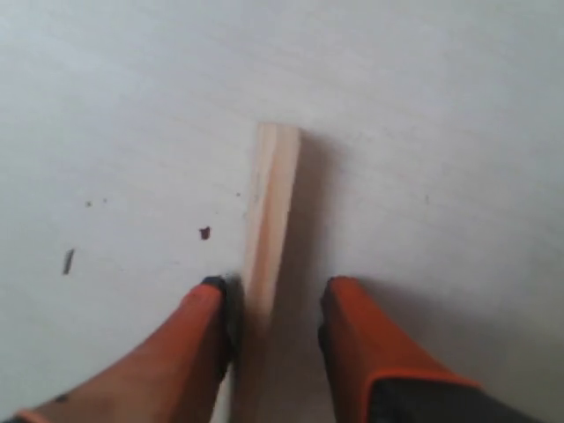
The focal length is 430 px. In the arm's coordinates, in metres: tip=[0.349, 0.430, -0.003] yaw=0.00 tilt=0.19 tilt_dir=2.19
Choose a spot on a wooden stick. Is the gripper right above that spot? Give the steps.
Wooden stick: at (278, 140)
Going straight down, the gripper lands at: (278, 309)
Gap right in the image ≈ 0.001 m
Gap up in the image ≈ 0.048 m
Image right, in the arm's axes = (cos(yaw), sin(yaw)) = (cos(0.00), sin(0.00)) = (1.000, 0.000)
Image up, in the arm's axes = (-sin(yaw), cos(yaw)) = (0.000, 1.000)
Move = gap right × image right + gap up × image up = 0.001 × (1.000, 0.000) + 0.048 × (0.000, 1.000) = (0.001, 0.048) m
New position = tip + move = (0.349, 0.430) + (0.001, 0.048) = (0.350, 0.478) m
Distance to move = √(0.001² + 0.048²) = 0.048 m
Lined up (within 0.02 m)? 0.048 ≥ 0.02, so no
